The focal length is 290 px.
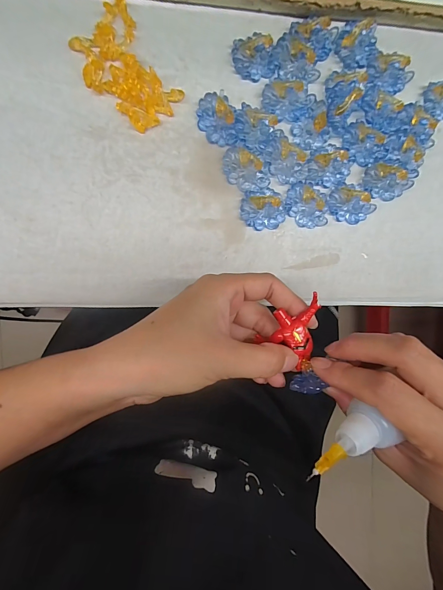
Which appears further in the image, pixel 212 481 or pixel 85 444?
pixel 85 444

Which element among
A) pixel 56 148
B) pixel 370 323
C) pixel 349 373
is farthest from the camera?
pixel 370 323

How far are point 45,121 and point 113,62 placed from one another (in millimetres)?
62

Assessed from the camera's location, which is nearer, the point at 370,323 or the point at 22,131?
the point at 22,131

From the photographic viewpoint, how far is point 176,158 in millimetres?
216

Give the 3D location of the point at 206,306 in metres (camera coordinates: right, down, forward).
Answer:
(-0.008, 0.006, 0.157)

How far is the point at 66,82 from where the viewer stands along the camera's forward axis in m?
0.20

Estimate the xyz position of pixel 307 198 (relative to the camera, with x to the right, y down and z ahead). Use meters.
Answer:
(0.067, -0.075, 0.227)

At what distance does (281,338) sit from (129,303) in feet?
0.37

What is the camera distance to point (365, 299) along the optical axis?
0.24 metres

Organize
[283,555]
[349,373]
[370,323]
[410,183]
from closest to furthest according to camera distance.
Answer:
[349,373], [283,555], [410,183], [370,323]

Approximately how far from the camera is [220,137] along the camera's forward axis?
0.22m

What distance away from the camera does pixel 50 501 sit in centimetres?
17.3

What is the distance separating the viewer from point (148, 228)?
0.22 m

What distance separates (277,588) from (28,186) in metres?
0.29

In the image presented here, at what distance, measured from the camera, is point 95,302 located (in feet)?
0.70

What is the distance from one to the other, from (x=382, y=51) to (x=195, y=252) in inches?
8.46

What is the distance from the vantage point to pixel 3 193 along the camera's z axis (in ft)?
0.66

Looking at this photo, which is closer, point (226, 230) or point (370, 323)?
point (226, 230)

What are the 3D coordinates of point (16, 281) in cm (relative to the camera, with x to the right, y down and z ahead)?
(-14.4, -1.0, 20.6)

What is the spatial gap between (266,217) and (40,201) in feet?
0.54

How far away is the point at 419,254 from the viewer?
0.25 m

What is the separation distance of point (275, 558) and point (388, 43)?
37.3 cm
